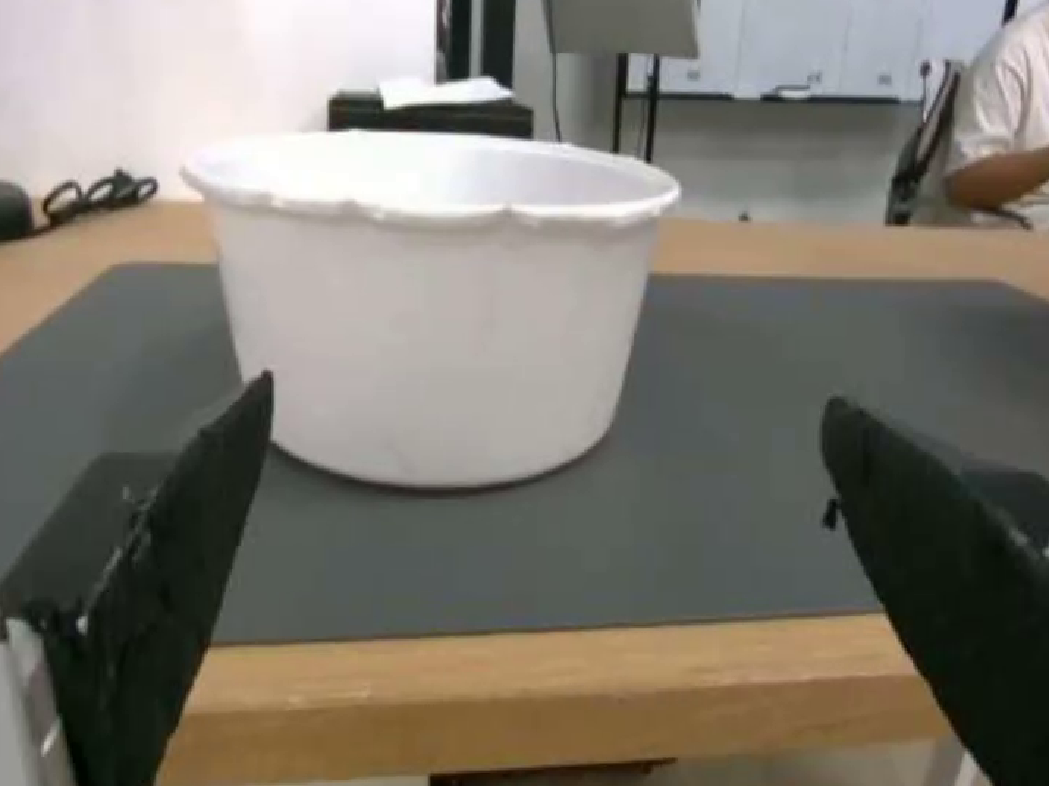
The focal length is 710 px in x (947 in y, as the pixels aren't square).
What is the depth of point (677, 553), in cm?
28.9
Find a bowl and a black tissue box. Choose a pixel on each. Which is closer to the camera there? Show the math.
Bowl: pixel (432, 301), depth: about 27.0 cm
Black tissue box: pixel (423, 110), depth: about 68.6 cm
Compare the depths: 27.0 < 68.6
Closer: bowl
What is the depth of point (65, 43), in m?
0.745
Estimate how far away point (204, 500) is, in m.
0.107
